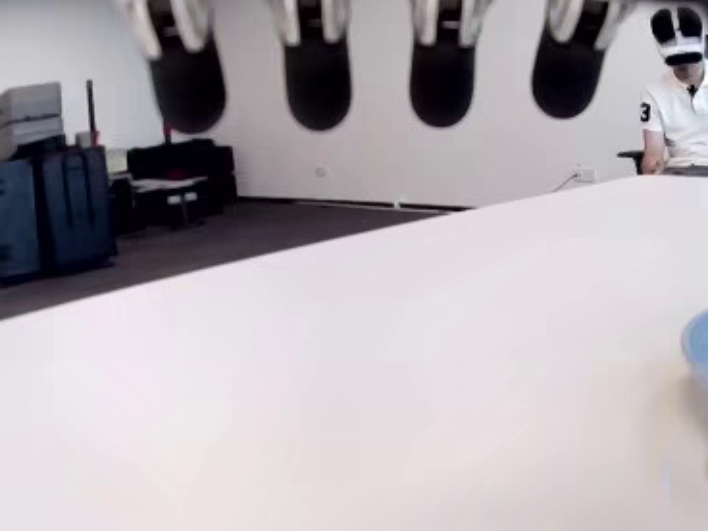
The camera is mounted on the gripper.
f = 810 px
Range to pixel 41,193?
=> Close to 177.0 inches.
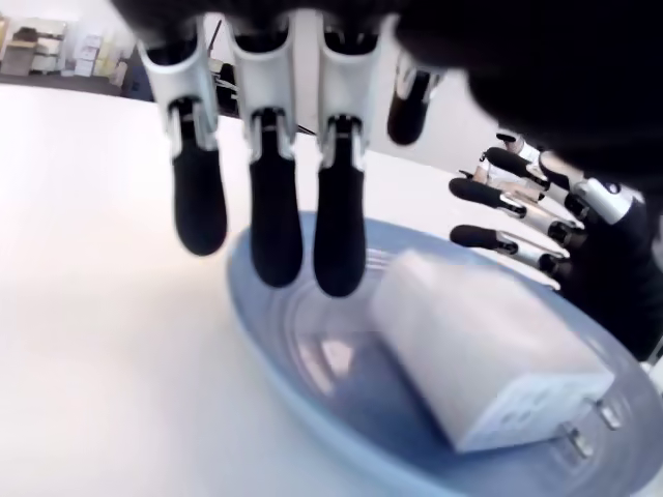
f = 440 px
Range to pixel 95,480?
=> Close to 2.5 inches.
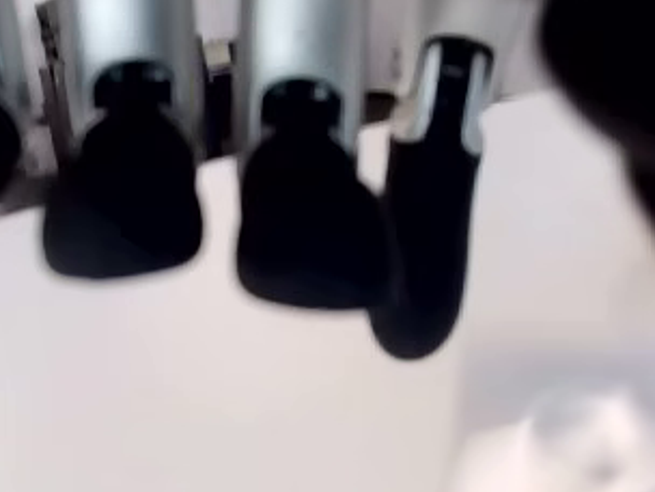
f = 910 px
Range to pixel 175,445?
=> Close to 8.3 inches.
